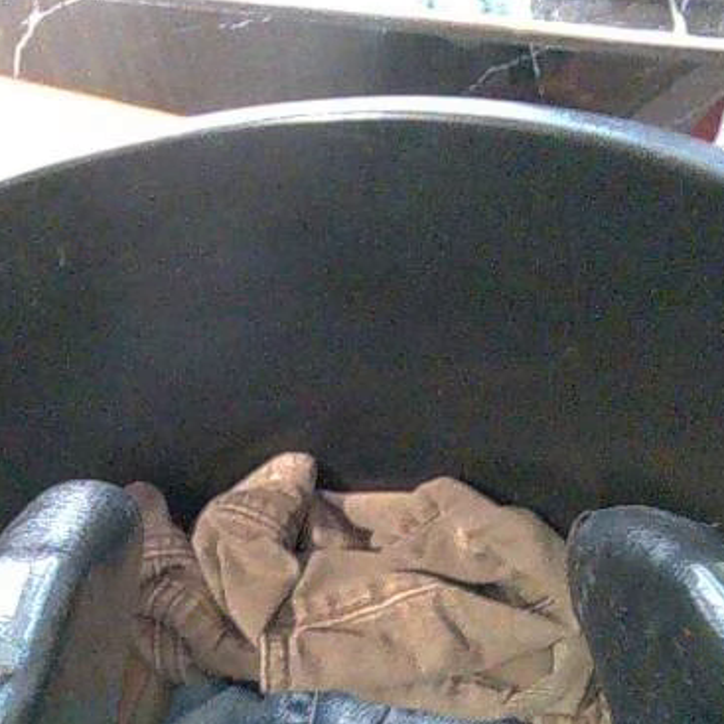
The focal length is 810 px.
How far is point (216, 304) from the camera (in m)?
0.277
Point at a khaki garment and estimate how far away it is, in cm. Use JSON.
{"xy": [423, 600], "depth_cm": 26.8}
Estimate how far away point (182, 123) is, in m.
0.246
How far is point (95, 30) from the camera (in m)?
0.664
